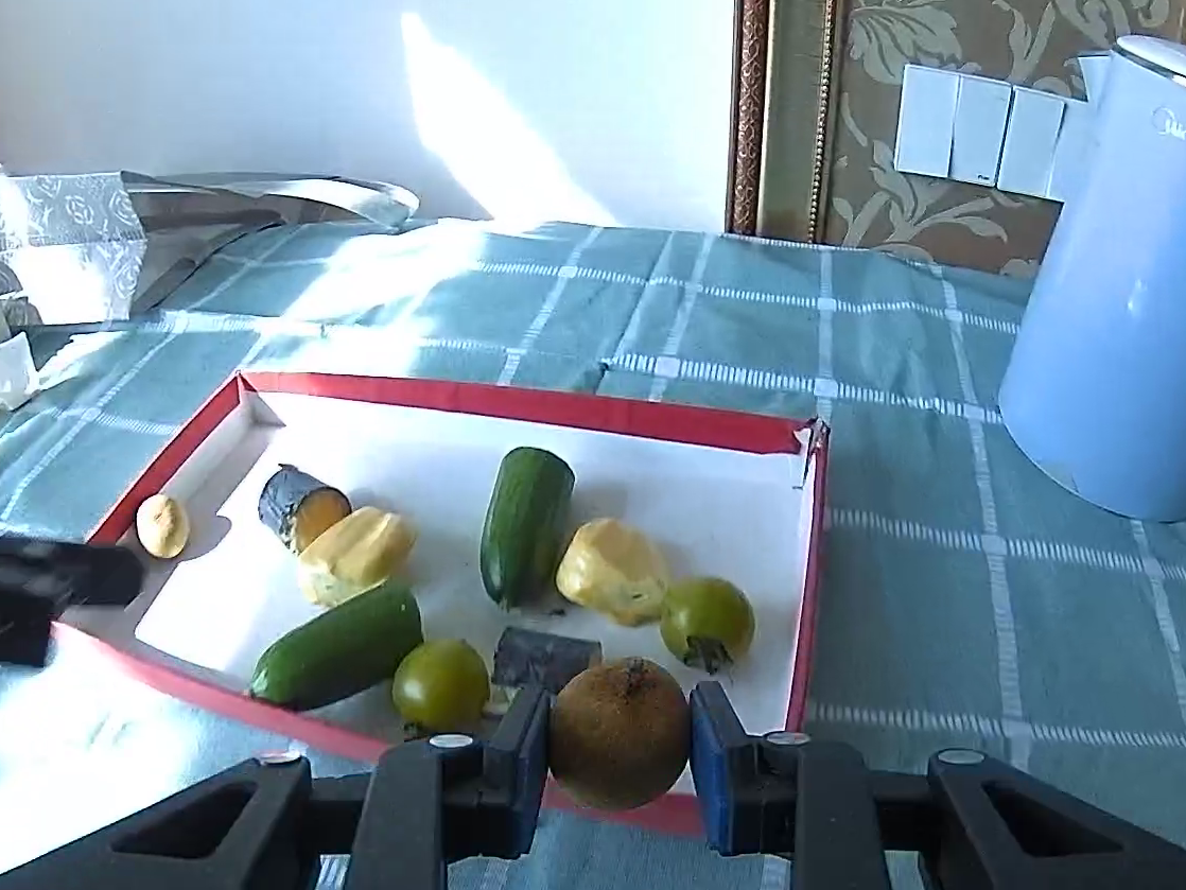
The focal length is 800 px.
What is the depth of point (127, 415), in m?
0.435
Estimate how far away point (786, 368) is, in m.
0.445
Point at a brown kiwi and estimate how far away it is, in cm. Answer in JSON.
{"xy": [621, 733], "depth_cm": 12.8}
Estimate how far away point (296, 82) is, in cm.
68.4
